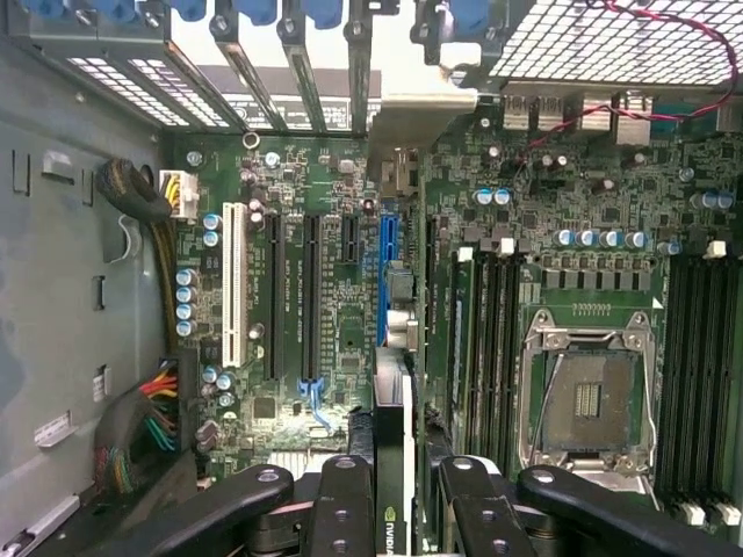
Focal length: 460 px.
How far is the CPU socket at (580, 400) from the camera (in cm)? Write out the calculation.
True span ≈ 7.2 cm
Endpoints: (520, 399), (651, 402)
Span in the image = √((651 - 520)² + (402 - 399)²) = 131 px
Depth = focal length × true span / span in the image = 460 × 7.2 / 131 = 25.3 cm
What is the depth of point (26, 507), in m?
0.15
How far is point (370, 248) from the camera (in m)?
0.25
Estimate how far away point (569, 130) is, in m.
0.23
